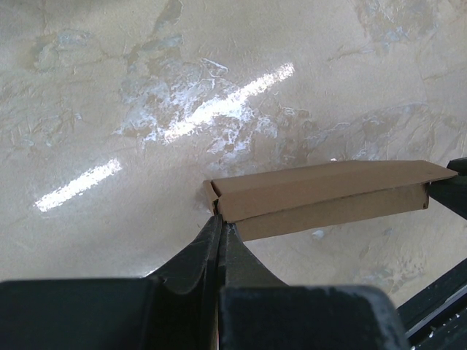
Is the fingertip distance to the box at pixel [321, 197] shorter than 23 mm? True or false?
false

